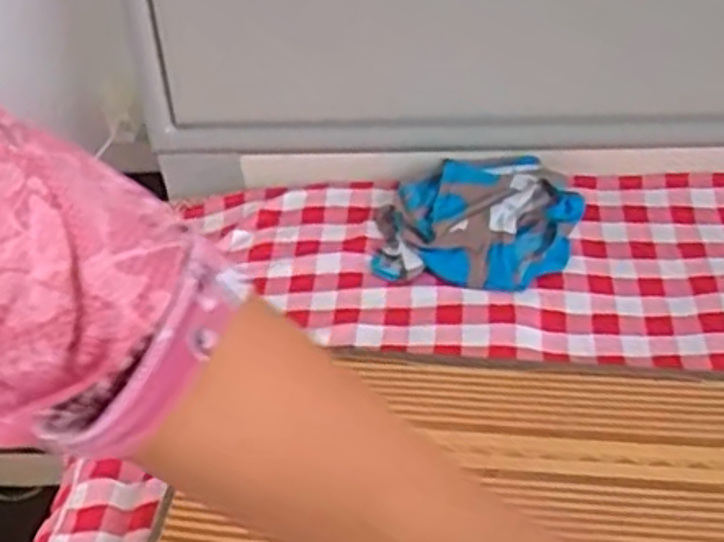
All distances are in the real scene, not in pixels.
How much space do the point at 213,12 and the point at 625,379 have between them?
880 mm

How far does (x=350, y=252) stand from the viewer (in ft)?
3.12

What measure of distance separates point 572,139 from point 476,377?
0.30 metres

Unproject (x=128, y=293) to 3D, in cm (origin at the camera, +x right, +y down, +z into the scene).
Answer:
(-7.7, 0.7, 31.2)

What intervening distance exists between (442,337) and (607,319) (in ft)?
0.51

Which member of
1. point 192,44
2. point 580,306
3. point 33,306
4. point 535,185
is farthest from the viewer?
point 192,44

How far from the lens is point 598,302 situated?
34.14 inches

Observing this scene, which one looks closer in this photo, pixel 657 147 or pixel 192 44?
pixel 657 147

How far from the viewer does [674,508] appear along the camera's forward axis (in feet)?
2.30

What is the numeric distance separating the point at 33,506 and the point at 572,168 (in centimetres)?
75.7

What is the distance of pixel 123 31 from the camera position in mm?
1014

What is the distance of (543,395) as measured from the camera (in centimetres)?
78.7

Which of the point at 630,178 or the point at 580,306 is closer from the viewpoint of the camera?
the point at 580,306

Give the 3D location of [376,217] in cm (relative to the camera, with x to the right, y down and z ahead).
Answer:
(1.5, -5.5, 97.0)

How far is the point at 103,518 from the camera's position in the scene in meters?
0.77

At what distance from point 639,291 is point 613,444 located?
193mm

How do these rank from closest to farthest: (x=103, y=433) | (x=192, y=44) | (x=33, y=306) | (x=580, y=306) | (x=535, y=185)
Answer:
(x=33, y=306)
(x=103, y=433)
(x=580, y=306)
(x=535, y=185)
(x=192, y=44)

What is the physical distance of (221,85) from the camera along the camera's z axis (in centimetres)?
147.6

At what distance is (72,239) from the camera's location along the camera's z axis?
300 millimetres

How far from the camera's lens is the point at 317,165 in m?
1.04

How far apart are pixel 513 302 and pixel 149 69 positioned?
0.47 m

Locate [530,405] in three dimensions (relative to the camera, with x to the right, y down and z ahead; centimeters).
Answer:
(14.3, 11.5, 79.0)

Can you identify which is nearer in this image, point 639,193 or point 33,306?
point 33,306
